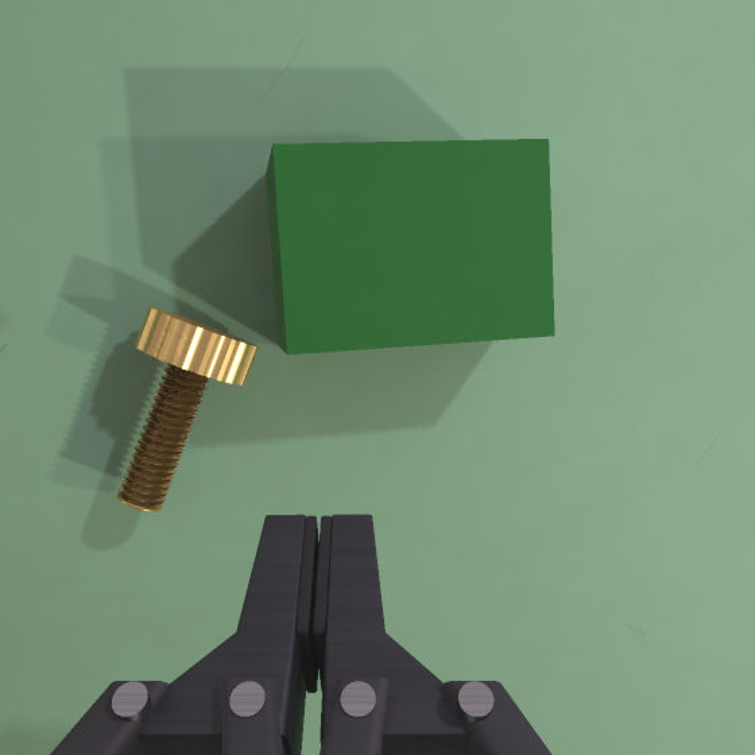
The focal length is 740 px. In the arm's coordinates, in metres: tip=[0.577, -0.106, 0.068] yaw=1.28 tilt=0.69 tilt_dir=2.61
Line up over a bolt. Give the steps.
Bolt: pixel (178, 397)
Where the gripper would land if lowered straight down: (288, 452)
Offset right in the picture ~ -0.029 m
Offset up in the picture ~ 0.020 m
Picture right, in the arm's axes = (cos(yaw), sin(yaw)) = (cos(1.28), sin(1.28)) = (0.287, 0.958)
Picture up, in the arm's axes = (-sin(yaw), cos(yaw)) = (-0.958, 0.287)
Move = offset right * picture right + offset up * picture up = -0.029 * (0.287, 0.958) + 0.020 * (-0.958, 0.287) = (-0.027, -0.022) m
New position = tip + move = (0.577, -0.106) + (-0.027, -0.022) = (0.550, -0.128) m
Length of the move = sqrt((-0.027)**2 + (-0.022)**2) = 0.035 m
Lined up to begin with (within 0.02 m)? 0.035 >= 0.02, so no
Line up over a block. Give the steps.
Block: pixel (410, 243)
Where the gripper would land if lowered straight down: (288, 452)
Offset right in the picture ~ 0.026 m
Offset up in the picture ~ 0.057 m
Picture right, in the arm's axes = (cos(yaw), sin(yaw)) = (cos(1.28), sin(1.28)) = (0.287, 0.958)
Picture up, in the arm's axes = (-sin(yaw), cos(yaw)) = (-0.958, 0.287)
Move = offset right * picture right + offset up * picture up = 0.026 * (0.287, 0.958) + 0.057 * (-0.958, 0.287) = (-0.047, 0.041) m
New position = tip + move = (0.577, -0.106) + (-0.047, 0.041) = (0.530, -0.065) m
Length of the move = sqrt((-0.047)**2 + 0.041**2) = 0.062 m
Lined up to begin with (within 0.02 m)? 0.062 >= 0.02, so no
